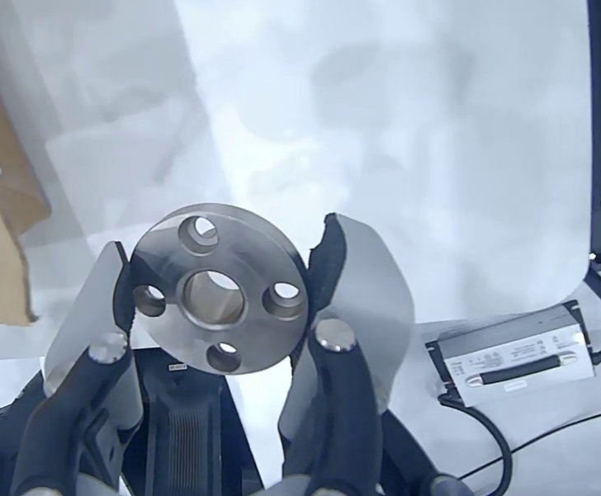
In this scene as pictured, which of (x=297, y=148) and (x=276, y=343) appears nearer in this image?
(x=276, y=343)

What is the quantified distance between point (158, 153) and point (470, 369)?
2.903 ft

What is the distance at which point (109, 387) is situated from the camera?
76 millimetres

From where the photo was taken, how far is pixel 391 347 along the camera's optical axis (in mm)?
88

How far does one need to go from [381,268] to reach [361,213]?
152 millimetres

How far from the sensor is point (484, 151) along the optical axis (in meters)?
0.230

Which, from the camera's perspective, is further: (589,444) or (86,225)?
(589,444)

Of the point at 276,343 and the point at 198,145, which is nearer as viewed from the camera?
the point at 276,343

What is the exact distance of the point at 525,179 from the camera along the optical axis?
0.236 meters

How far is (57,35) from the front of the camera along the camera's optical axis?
21.2cm

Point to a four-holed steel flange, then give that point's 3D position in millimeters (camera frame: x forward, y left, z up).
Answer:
[257,329], at (120, 14, -25)

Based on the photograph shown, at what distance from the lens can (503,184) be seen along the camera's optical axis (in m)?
0.237

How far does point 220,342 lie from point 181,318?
0.58 inches

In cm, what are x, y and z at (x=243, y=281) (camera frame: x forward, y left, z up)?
(11.3, 1.7, -1.0)

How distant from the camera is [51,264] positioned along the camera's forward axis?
288mm

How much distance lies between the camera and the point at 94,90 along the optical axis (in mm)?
225

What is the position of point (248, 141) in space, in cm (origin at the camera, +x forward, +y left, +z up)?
(23.5, 3.2, 6.2)

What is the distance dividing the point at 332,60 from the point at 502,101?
88 mm
